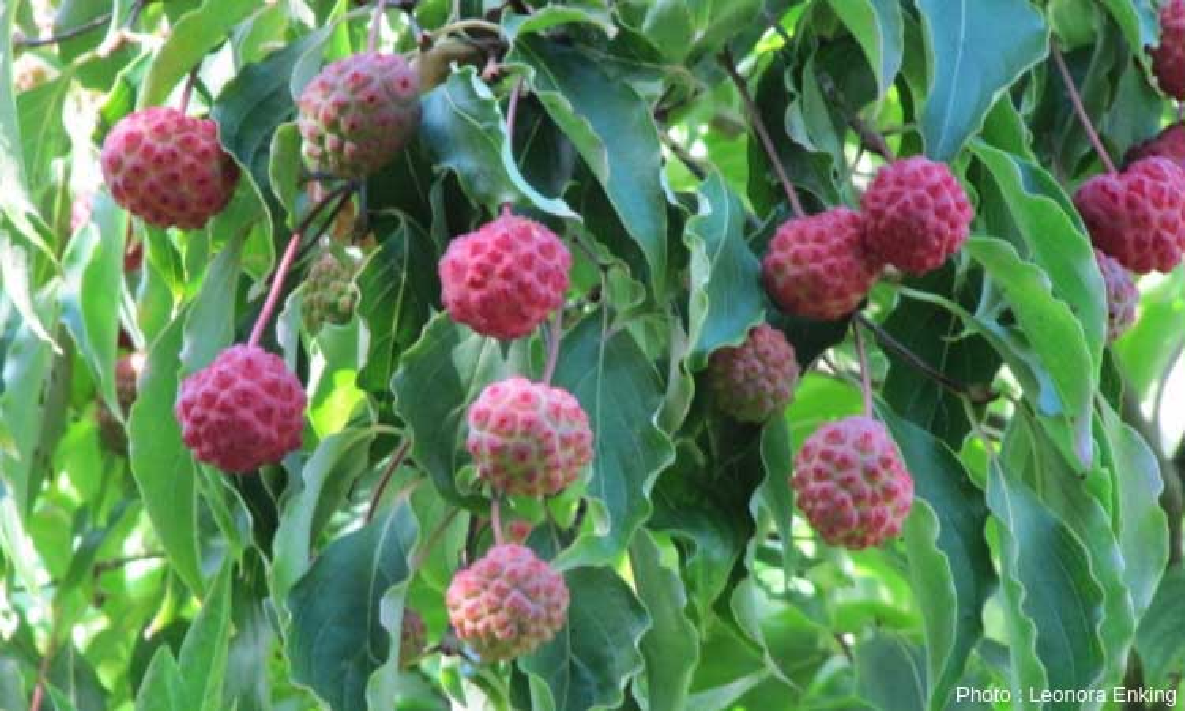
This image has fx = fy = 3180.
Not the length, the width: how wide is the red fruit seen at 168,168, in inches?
0.9 inches.
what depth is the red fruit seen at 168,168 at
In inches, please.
21.2 inches.
